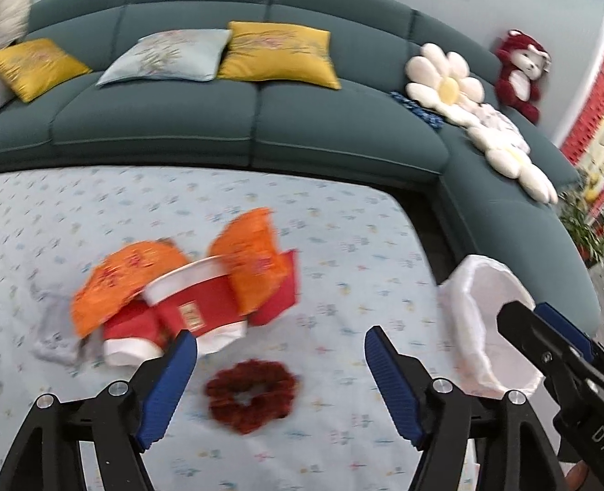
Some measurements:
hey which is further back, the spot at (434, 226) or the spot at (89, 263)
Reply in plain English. It would be the spot at (434, 226).
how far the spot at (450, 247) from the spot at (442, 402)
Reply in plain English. Just about 99.2 cm.
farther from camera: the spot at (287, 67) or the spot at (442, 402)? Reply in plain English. It's the spot at (287, 67).
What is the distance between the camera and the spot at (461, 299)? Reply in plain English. About 34.6 cm from the camera.
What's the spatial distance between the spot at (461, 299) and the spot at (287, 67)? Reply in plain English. I'd say 88.5 cm.
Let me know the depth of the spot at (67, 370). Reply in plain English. That's 19.9 cm.
